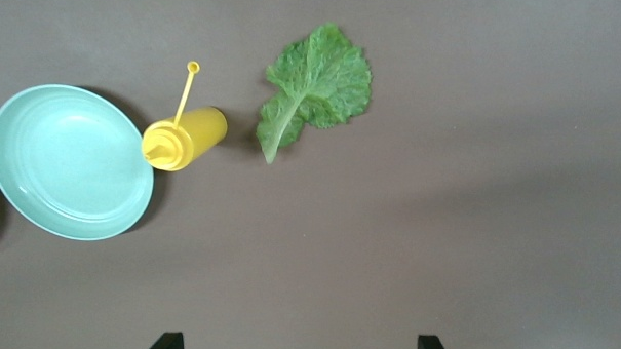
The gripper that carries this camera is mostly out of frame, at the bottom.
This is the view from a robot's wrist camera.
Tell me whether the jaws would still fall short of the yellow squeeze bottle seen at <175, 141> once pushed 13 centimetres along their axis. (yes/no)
yes
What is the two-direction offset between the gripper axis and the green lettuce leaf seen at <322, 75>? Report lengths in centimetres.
0.4 right, 16.9 up
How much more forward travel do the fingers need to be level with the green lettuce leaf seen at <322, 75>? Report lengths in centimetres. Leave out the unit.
32.3
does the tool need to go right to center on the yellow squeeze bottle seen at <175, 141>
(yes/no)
no
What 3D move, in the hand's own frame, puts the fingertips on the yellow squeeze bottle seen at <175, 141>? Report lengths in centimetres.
12.8 left, 9.0 up, 20.6 forward
